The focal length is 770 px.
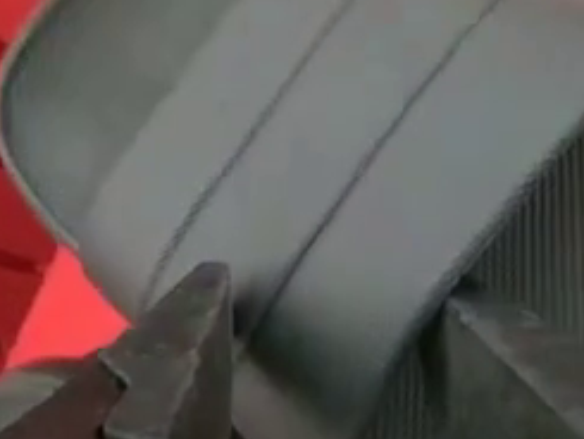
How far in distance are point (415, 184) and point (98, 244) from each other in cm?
5.8

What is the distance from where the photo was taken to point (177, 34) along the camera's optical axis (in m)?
0.140

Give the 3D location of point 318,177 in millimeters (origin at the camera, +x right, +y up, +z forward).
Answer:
(4, 6, 113)

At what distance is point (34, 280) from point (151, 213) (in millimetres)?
174

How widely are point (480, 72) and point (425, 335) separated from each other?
0.037 meters

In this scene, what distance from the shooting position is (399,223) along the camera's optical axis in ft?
0.342

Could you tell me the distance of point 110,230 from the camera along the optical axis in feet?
0.430

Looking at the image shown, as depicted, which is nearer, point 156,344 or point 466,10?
point 156,344

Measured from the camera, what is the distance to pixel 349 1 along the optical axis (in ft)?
0.405

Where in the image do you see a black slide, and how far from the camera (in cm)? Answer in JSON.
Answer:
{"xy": [370, 127], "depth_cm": 11.2}

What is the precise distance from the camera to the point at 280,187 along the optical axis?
0.378 ft

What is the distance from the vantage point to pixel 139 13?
0.147 m

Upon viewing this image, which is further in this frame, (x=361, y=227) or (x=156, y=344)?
(x=361, y=227)

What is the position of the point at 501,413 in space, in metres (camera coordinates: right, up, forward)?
(0.021, -0.020, 0.082)

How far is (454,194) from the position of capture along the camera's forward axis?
102 mm

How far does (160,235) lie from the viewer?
12.4 centimetres

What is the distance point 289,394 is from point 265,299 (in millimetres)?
13

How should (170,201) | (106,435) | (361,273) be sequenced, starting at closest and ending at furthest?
(106,435) → (361,273) → (170,201)
